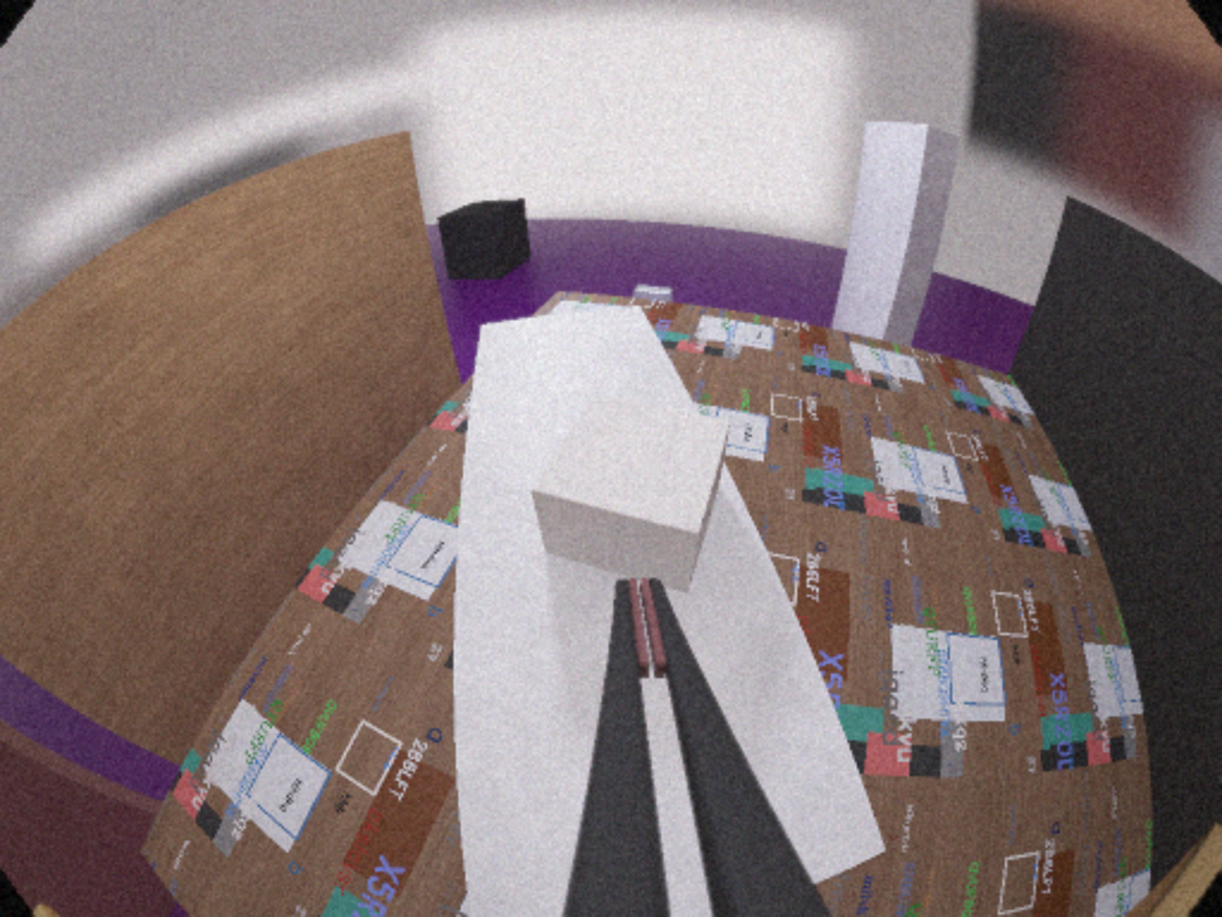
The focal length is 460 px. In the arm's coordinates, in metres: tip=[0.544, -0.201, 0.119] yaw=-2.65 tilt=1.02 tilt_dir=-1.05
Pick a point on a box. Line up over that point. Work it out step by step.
Box: at (633, 490)
Spot straight below the gripper: (632, 735)
Error right in the image ≈ 0.005 m
Error up in the image ≈ 0.135 m
Image right, in the arm's axes = (cos(yaw), sin(yaw)) = (cos(-2.65), sin(-2.65)) = (-0.882, -0.472)
Image up, in the arm's axes = (-sin(yaw), cos(yaw)) = (0.472, -0.882)
Move = error right * image right + error up * image up = 0.005 * (-0.882, -0.472) + 0.135 * (0.472, -0.882) = (0.059, -0.121) m
Target = tip + move = (0.544, -0.201) + (0.059, -0.121) = (0.603, -0.322) m
Length of the move = sqrt(0.059^2 + (-0.121)^2) = 0.135 m
Lined up already (within 0.02 m)? 0.135 >= 0.02, so no
